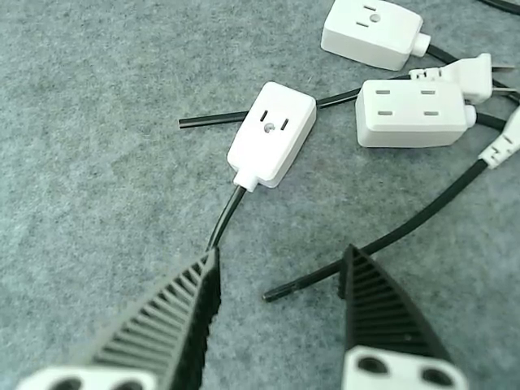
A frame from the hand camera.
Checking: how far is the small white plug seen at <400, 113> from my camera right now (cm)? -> 18.0 cm
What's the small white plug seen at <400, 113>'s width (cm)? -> 3.2 cm
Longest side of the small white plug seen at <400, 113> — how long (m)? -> 0.057 m
